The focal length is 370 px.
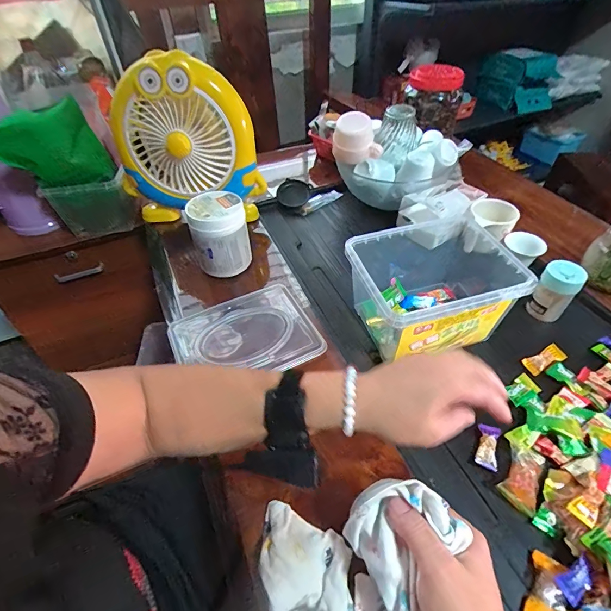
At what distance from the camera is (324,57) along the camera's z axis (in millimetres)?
1514

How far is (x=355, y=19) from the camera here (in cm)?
148.3

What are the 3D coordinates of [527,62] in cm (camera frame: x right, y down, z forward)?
(103.7, -113.6, 172.1)

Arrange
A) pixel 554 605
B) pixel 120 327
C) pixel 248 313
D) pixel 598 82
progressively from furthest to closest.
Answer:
1. pixel 598 82
2. pixel 120 327
3. pixel 248 313
4. pixel 554 605

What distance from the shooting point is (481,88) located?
1.742 meters

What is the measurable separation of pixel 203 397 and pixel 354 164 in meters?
0.546

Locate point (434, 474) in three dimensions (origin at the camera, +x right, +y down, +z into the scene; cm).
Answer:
(14.0, 18.4, 40.1)

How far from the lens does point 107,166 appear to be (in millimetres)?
700

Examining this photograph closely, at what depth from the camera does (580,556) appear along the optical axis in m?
0.329

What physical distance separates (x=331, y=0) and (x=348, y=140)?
1049mm

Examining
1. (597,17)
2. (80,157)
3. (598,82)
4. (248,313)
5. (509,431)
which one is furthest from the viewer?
(598,82)

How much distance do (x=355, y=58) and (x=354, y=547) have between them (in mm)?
1821

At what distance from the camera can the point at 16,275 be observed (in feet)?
2.705

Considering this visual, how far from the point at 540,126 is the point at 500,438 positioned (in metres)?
2.288

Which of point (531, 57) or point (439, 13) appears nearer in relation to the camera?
point (439, 13)

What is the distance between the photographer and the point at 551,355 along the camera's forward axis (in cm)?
49.8

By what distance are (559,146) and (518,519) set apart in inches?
98.26

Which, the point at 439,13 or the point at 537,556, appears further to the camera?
the point at 439,13

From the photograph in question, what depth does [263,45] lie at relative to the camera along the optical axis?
1.411 metres

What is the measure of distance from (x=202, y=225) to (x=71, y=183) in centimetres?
35.7

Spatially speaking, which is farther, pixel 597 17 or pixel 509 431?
pixel 597 17

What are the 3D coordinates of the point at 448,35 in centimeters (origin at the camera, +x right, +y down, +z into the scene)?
(56.9, -107.9, 147.1)

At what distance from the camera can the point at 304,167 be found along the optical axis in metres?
1.028
